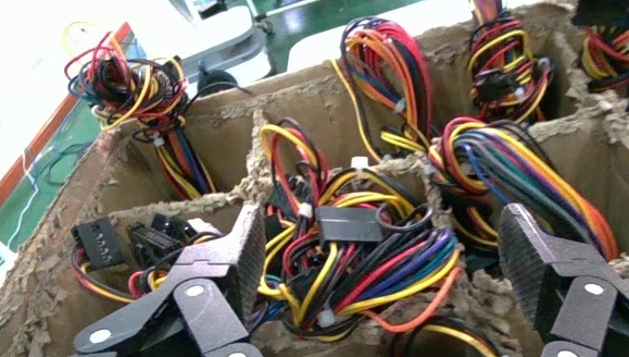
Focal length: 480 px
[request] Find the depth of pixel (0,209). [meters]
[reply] About 2.659 meters.
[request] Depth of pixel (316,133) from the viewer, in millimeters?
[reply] About 311 millimeters.
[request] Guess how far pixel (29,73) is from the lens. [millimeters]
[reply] About 3217 millimeters.
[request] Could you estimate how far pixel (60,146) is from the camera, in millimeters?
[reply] About 2983 millimeters.
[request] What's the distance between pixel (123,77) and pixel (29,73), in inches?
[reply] About 136.9 inches.
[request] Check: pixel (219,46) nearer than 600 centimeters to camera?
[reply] Yes.
